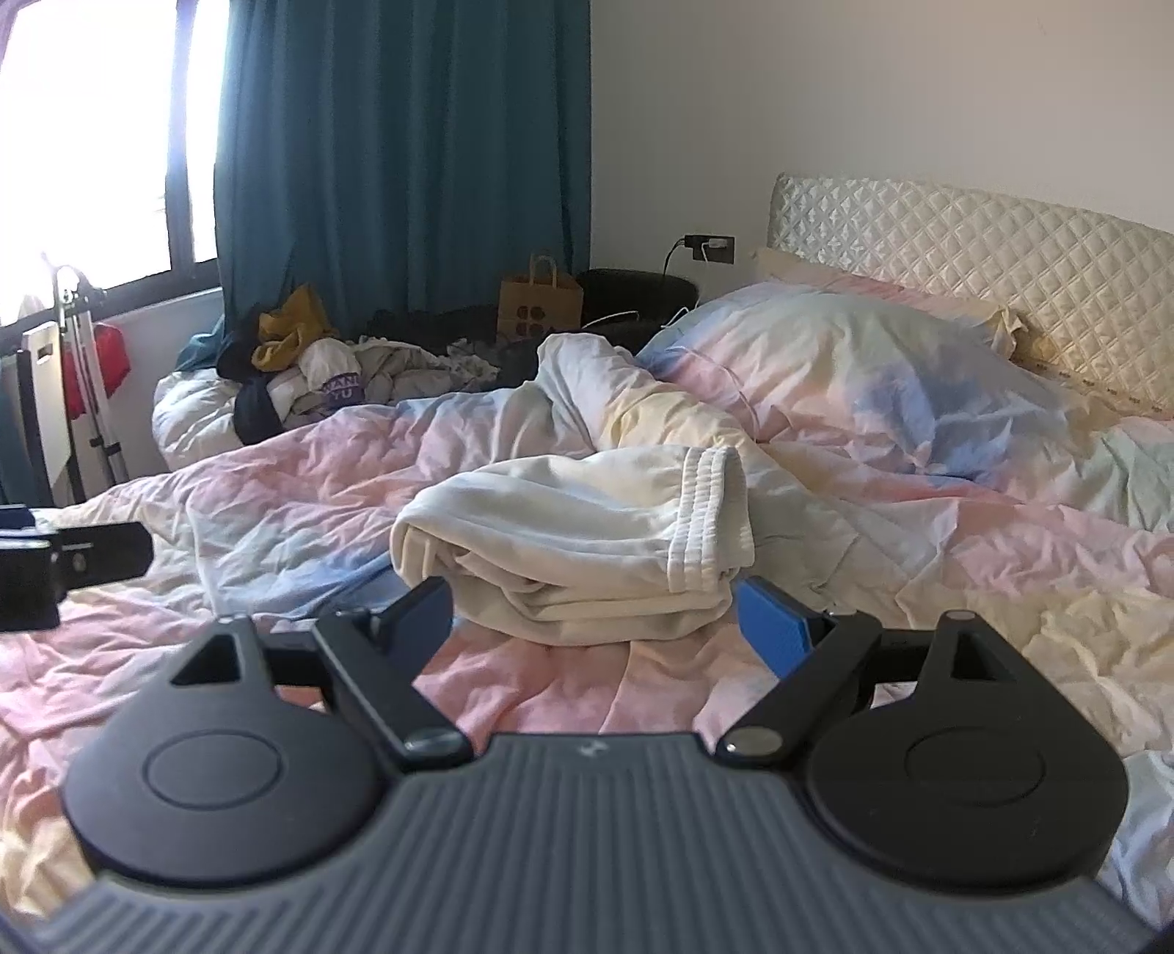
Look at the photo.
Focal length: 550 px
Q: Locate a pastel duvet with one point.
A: <954, 573>
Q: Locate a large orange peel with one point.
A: Can't see any large orange peel.
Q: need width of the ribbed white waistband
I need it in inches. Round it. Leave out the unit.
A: 2
